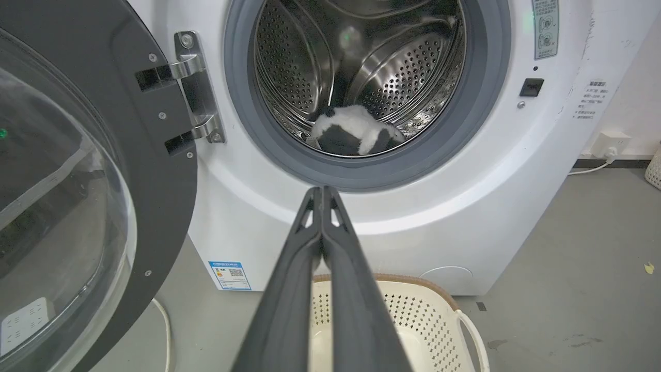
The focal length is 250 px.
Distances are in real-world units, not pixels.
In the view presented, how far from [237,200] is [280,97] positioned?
0.185m

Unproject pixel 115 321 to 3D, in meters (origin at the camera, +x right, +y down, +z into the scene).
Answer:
(-0.244, 0.164, 0.284)

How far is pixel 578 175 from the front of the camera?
2.962ft

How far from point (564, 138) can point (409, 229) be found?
0.815ft

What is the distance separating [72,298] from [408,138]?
491 millimetres

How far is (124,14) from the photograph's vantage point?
0.214m

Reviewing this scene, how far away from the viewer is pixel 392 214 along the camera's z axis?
1.424 ft

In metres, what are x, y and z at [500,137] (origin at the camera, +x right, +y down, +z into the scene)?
(0.242, -0.060, 0.341)

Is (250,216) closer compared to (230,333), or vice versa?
(250,216)

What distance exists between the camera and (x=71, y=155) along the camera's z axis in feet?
0.733

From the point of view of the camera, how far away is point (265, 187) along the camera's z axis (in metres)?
0.417

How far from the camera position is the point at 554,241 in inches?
27.28

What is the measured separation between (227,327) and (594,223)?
3.542ft

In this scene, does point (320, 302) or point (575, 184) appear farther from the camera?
point (575, 184)

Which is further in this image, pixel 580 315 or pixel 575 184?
pixel 575 184

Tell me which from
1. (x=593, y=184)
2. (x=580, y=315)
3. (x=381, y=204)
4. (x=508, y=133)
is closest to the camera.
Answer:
(x=508, y=133)

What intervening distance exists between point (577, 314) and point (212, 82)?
34.04 inches

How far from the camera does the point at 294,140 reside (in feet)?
1.473

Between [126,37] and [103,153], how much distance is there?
109 millimetres

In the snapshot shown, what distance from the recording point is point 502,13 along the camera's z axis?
0.254m

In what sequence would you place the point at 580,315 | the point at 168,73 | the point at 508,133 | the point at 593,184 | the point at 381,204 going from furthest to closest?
1. the point at 593,184
2. the point at 580,315
3. the point at 381,204
4. the point at 508,133
5. the point at 168,73

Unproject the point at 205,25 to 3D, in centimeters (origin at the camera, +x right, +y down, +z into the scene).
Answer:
(-13.6, -17.7, 28.1)

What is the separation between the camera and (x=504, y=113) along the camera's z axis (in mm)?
322
